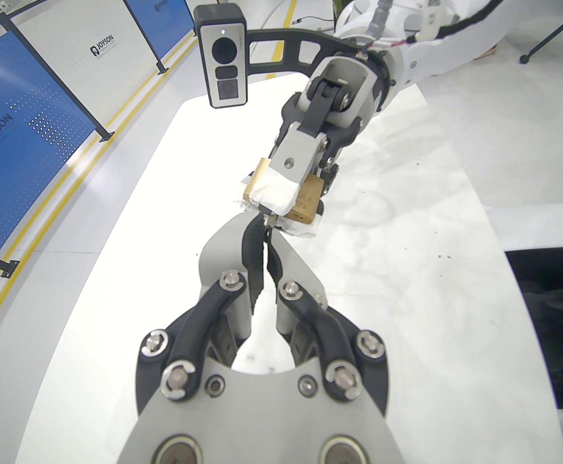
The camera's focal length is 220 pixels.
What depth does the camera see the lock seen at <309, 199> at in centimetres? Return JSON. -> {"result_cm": 13.3}
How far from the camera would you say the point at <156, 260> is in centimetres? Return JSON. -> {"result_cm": 33.5}
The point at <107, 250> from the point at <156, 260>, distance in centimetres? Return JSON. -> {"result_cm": 12.1}
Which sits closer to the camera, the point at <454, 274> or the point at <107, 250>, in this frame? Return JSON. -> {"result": "point at <454, 274>"}
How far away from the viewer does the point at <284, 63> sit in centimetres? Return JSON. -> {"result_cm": 18.9}
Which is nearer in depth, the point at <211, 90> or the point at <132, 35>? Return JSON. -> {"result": "point at <211, 90>"}
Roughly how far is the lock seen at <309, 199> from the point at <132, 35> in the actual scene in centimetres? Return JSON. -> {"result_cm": 349.1}
